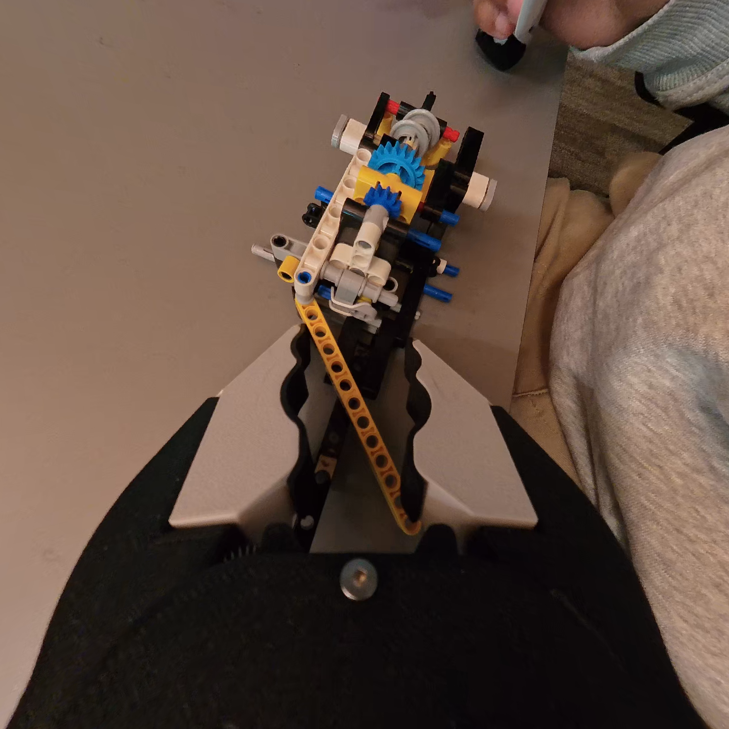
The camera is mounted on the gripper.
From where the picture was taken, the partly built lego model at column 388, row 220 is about 0.11 m away.
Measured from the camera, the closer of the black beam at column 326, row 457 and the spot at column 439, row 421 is the spot at column 439, row 421.
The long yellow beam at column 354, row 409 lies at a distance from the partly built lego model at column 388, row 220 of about 0.07 m.
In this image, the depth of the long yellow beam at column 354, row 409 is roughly 0.12 m.
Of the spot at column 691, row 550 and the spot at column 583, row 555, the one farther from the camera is the spot at column 691, row 550.
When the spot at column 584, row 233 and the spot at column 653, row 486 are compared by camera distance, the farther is the spot at column 584, row 233.
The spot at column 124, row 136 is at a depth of 0.16 m.
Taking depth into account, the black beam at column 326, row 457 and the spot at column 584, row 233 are 0.22 m apart.
